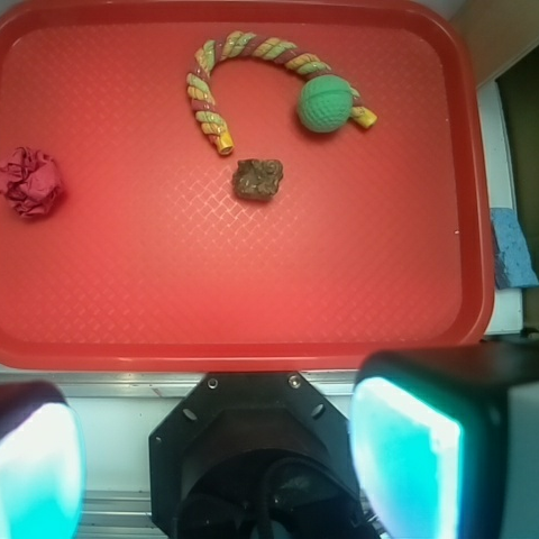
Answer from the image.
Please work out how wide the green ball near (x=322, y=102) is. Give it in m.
0.040 meters.

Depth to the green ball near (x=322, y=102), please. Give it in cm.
26.8 centimeters.

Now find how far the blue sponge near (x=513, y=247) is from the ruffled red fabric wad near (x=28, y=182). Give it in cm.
38.0 centimeters.

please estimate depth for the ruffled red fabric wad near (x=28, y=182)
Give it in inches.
10.3 inches.

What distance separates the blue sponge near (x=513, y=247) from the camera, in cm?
28.6 centimeters.

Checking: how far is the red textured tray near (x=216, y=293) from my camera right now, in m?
0.291 meters.

